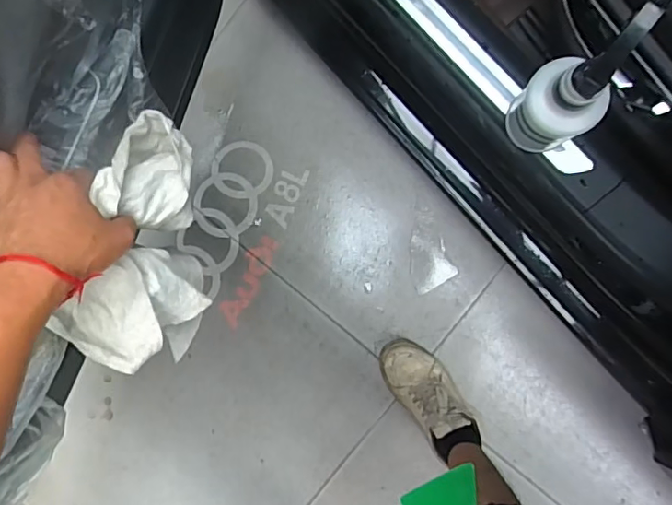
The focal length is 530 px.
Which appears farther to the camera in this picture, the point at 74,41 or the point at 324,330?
the point at 324,330

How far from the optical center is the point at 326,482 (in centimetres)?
114.0

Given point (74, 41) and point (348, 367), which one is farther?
point (348, 367)

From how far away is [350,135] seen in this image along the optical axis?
111.3 cm

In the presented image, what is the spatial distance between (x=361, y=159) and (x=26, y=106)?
729mm

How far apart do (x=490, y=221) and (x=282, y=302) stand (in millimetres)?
482

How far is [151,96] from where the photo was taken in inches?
21.05

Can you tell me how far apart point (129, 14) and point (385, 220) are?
2.326 ft

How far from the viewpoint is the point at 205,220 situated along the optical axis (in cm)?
114.9

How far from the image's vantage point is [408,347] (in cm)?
107.2

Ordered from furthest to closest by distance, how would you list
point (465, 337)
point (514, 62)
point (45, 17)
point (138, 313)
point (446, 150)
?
1. point (465, 337)
2. point (446, 150)
3. point (514, 62)
4. point (138, 313)
5. point (45, 17)

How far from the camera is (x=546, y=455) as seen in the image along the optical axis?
1.09 m

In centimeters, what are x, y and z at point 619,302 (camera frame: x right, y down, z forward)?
(36.2, 6.3, 69.7)

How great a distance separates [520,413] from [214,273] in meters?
0.69

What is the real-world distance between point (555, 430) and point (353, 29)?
847 mm

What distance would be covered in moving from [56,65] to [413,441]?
36.91 inches

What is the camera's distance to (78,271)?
1.279ft

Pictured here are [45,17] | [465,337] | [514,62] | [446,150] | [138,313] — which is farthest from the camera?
[465,337]

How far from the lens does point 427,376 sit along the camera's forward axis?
1.05 meters

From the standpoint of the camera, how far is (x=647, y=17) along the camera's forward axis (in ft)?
1.37

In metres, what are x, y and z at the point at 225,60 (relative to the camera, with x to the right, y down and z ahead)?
(-0.236, -0.412, 1.125)

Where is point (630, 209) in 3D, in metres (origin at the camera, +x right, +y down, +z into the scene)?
(0.372, -0.055, 0.688)

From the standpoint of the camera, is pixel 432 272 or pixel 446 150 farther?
pixel 432 272
